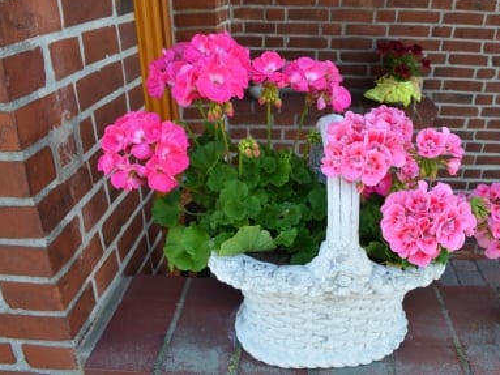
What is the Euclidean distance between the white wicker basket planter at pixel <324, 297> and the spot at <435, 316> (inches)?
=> Around 9.6 in, point to point.
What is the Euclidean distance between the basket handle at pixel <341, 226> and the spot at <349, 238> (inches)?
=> Around 0.7 in, point to point.
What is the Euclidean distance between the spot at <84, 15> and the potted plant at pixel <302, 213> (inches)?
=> Around 16.0 in, point to point.
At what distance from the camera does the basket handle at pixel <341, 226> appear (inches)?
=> Close to 34.7 in.
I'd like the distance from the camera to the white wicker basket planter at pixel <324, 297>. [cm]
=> I'd say 94.3 cm.
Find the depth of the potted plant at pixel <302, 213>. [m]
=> Depth: 1.008 m.
